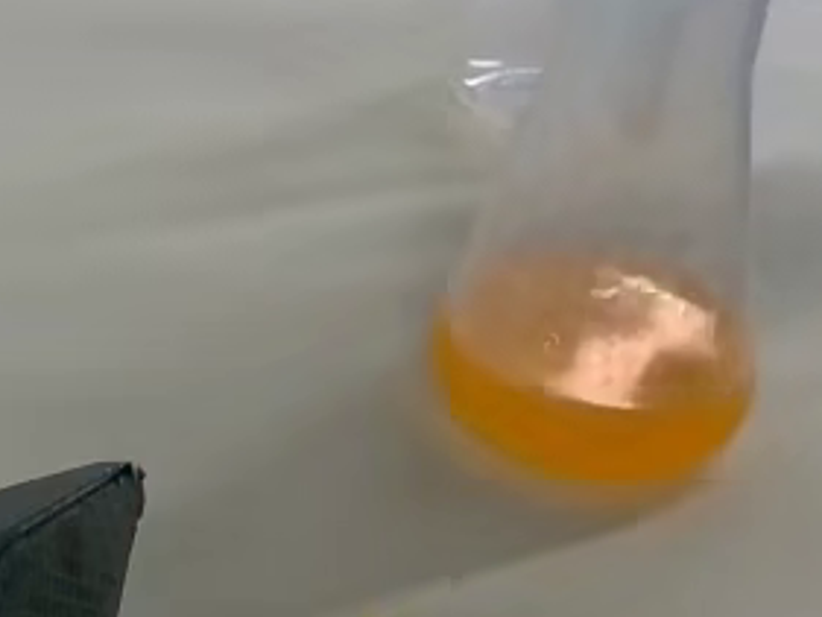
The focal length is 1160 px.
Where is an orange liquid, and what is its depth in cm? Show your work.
Pixel: (604, 372)
Edge pixels: (430, 352), (752, 388)
Span in pixels = sqrt((752 - 430)^2 + (388 - 352)^2) = 324 px
Real span: about 7.6 cm
Depth = focal length * real span / span in pixels = 1160 * 7.6 / 324 = 27.2 cm
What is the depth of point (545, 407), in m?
0.256
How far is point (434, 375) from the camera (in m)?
0.285
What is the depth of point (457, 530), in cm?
24.3
